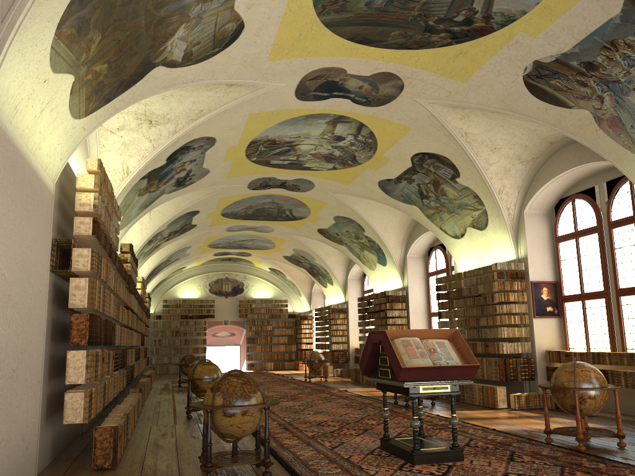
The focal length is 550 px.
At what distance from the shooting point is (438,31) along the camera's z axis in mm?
10214

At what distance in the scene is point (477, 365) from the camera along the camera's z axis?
26.7ft

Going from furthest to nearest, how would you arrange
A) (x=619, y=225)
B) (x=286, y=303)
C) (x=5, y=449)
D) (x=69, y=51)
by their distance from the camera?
(x=286, y=303) > (x=619, y=225) > (x=69, y=51) > (x=5, y=449)

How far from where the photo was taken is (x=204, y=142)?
545 inches

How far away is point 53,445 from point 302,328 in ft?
92.8

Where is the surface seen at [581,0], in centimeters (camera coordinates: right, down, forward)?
(422, -397, 877)

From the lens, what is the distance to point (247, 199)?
2168cm

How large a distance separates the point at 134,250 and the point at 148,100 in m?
9.84

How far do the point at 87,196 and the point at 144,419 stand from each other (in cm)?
724

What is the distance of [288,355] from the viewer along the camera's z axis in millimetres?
37839

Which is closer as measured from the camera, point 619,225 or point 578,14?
point 578,14

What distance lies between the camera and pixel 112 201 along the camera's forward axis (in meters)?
10.7

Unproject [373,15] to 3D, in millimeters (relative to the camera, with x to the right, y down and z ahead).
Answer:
(982, -4126, 9724)

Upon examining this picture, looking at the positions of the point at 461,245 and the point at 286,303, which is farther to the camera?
the point at 286,303

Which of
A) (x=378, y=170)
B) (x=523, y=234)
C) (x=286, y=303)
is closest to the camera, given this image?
(x=523, y=234)

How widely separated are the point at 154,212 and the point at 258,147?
230 inches

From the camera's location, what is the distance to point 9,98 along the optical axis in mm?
5659

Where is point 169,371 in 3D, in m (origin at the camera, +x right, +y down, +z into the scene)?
(-9.48, 7.86, 35.25)

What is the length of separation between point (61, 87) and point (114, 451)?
518 cm

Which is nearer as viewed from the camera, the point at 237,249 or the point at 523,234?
the point at 523,234

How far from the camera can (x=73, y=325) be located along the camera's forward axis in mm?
8294

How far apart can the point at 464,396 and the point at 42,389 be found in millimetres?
11351

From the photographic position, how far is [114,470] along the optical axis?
8.10 meters
